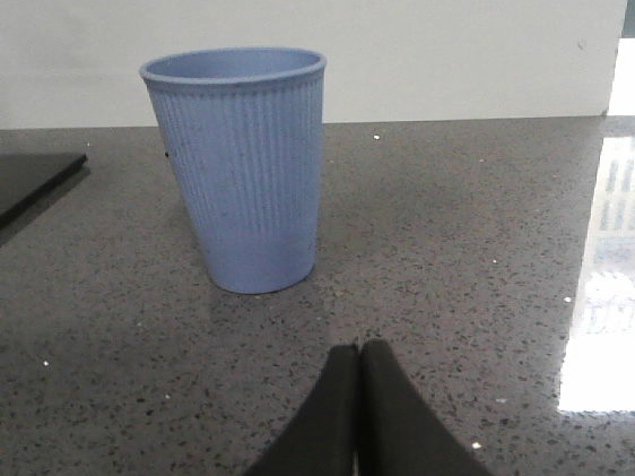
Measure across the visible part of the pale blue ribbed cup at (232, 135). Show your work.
Real size ≈ 12.2 cm
Opposite edges: (232, 49), (232, 291)
Size in the image = 291 − 49 = 242 px
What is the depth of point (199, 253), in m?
0.315
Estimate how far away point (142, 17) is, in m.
0.513
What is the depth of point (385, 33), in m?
0.516
